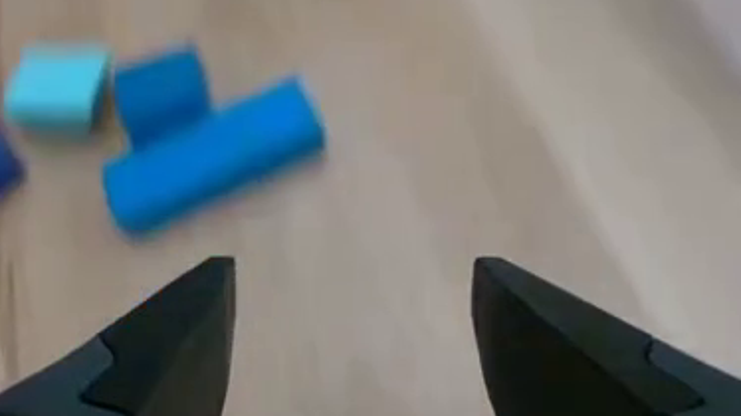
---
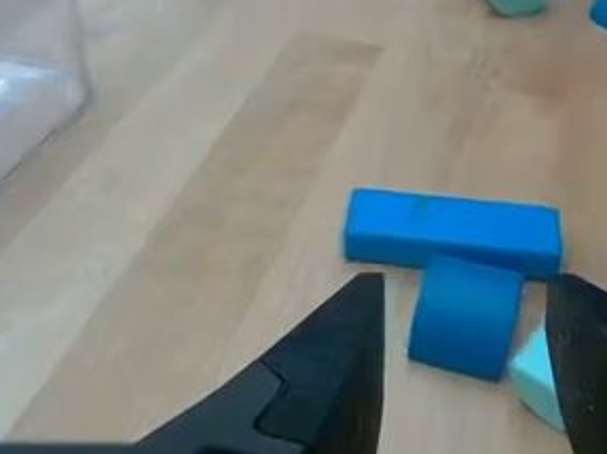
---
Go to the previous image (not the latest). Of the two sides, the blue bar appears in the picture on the left.
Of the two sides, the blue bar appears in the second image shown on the right.
